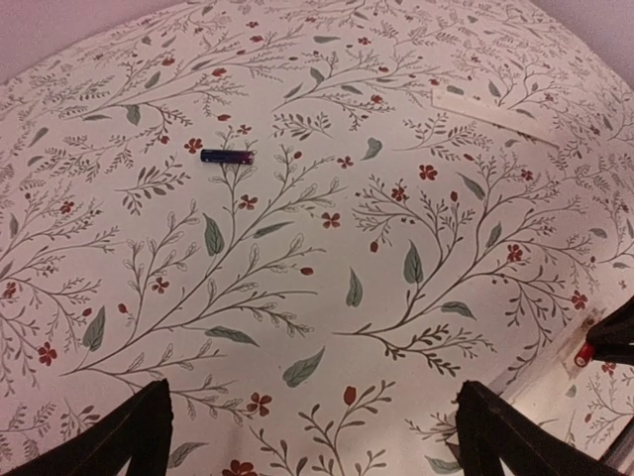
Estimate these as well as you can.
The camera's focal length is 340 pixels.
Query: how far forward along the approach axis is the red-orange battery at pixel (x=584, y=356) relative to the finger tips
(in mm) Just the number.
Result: 45
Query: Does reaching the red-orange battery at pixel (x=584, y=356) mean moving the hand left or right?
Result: right
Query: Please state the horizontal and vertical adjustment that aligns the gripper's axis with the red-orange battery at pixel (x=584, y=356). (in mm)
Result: 168 right, then 48 down
